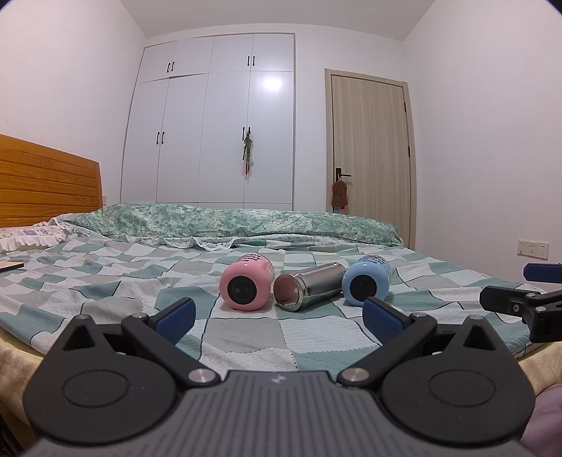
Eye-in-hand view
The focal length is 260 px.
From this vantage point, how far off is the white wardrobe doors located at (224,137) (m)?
~2.30 m.

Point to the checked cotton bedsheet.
(245,333)

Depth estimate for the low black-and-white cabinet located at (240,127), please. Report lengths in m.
Not visible.

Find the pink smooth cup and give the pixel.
(247,287)

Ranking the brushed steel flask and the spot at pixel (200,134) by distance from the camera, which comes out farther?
The spot at pixel (200,134).

